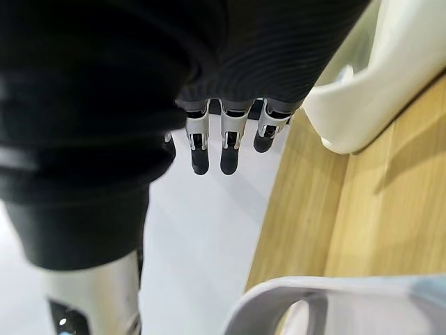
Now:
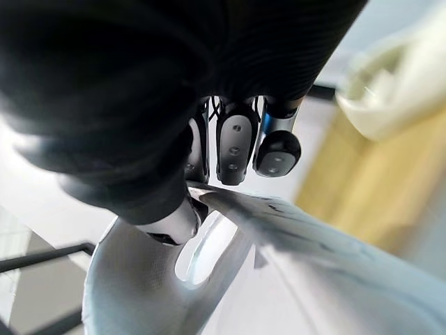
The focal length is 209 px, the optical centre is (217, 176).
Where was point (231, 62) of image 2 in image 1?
on the gripper
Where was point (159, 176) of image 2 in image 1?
on the gripper
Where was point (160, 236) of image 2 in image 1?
on the gripper
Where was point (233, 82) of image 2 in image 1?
on the gripper
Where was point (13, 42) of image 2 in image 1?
on the gripper
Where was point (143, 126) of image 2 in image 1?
on the gripper
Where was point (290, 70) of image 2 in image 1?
on the gripper
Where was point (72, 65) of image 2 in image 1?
on the gripper
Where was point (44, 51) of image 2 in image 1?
on the gripper
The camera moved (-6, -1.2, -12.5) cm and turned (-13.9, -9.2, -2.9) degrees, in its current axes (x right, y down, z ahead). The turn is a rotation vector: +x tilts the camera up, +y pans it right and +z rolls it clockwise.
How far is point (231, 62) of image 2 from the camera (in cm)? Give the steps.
Same point in image 1: it moves with the camera, so can't triangulate
Depth ≈ 6.2 cm
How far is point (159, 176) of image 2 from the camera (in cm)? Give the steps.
Same point in image 1: it moves with the camera, so can't triangulate
Depth ≈ 6.0 cm
